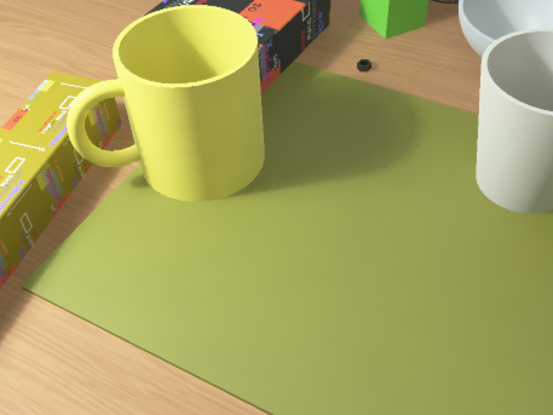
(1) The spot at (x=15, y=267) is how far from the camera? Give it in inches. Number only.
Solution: 15.4
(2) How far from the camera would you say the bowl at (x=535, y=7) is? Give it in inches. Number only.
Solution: 21.0
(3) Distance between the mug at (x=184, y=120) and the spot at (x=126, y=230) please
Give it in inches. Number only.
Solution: 3.2
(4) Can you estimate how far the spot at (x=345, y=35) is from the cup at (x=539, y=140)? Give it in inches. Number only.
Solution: 9.2
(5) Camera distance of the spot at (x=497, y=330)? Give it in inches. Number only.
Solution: 13.8
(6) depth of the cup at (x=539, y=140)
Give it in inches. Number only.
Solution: 13.9
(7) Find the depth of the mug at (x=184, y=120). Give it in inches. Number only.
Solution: 14.7
